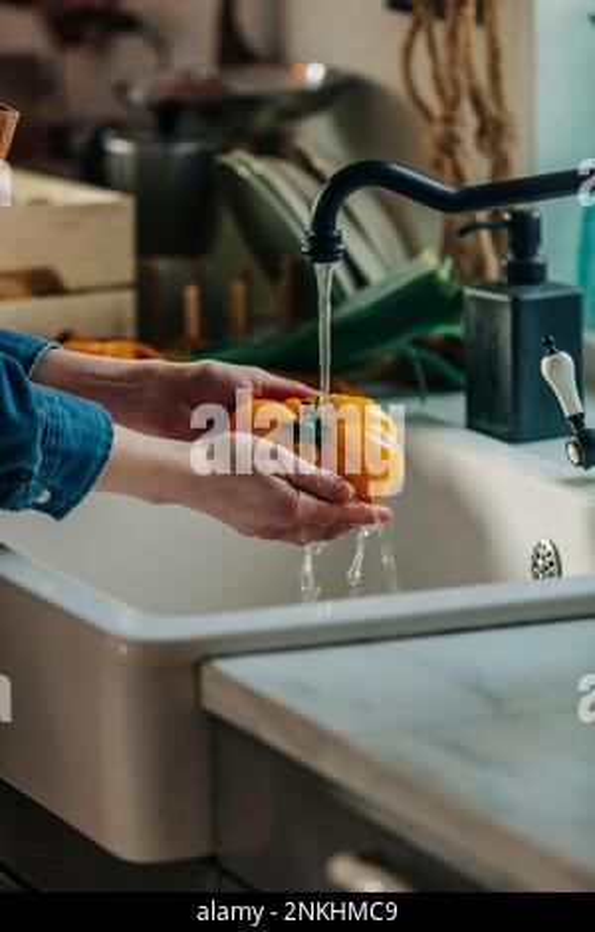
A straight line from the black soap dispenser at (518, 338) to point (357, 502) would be 27 centimetres long.
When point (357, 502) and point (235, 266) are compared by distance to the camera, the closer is point (357, 502).
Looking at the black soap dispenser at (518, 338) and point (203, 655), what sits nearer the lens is point (203, 655).
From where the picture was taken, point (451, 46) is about 310 centimetres away.
